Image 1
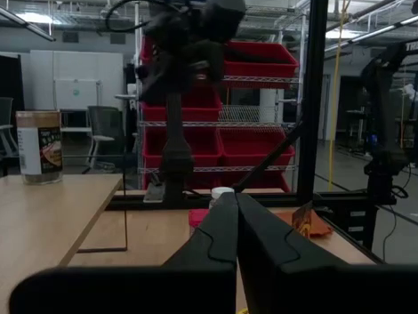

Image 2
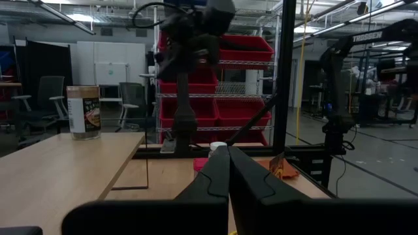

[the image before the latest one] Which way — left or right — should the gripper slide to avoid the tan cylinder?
right
